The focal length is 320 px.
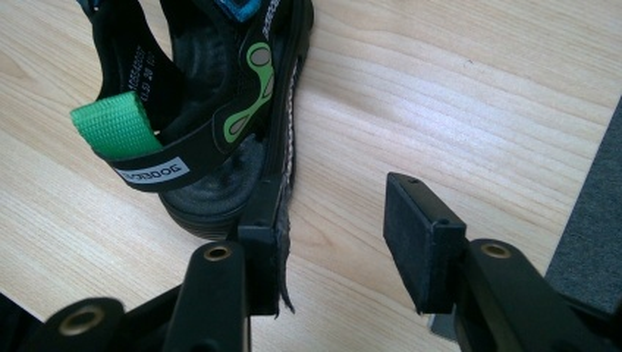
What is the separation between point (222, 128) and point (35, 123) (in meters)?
0.176

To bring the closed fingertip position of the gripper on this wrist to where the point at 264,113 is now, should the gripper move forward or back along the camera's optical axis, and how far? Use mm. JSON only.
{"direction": "forward", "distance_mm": 39}

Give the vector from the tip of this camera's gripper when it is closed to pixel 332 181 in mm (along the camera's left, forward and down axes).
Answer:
(-3, 67, -4)

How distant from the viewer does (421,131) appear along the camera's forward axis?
17.9 cm

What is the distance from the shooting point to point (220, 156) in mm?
122

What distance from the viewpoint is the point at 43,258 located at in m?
0.192

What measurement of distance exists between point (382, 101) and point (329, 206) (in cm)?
6.7

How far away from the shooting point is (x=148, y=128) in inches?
3.90

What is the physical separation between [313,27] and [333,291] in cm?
15.7

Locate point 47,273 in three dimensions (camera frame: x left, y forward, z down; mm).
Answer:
(158, 190, 59)

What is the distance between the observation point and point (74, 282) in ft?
0.613

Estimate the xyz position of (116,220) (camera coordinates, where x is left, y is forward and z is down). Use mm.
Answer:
(117, 191, 27)

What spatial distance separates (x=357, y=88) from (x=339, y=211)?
2.87 inches

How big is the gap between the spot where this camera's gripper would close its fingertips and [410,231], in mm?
35

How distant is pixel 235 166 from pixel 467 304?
0.382 ft

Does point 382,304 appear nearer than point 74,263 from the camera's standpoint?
Yes

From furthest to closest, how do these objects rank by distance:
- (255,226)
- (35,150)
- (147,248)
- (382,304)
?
(35,150) > (147,248) > (382,304) > (255,226)

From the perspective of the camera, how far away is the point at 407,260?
0.085 m

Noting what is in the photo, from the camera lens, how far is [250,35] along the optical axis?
0.431 ft

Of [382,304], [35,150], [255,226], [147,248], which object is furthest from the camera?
[35,150]

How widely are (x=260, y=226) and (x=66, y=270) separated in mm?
183

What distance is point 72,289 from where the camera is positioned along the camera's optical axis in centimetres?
18.6

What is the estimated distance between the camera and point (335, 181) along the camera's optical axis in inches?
7.07

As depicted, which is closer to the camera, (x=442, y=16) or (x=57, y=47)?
(x=442, y=16)

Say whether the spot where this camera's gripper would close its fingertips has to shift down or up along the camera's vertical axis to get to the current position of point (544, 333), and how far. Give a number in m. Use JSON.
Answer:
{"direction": "down", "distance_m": 0.018}

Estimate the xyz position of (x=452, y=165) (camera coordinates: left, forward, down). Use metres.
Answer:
(-0.077, 0.173, -0.006)

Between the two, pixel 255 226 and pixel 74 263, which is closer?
pixel 255 226
